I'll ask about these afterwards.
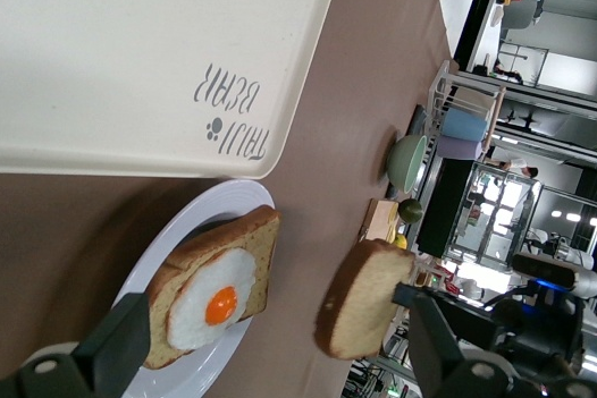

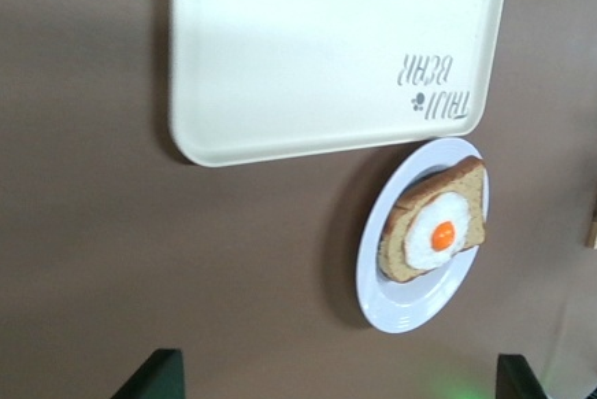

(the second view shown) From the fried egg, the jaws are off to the left as seen in the photo.
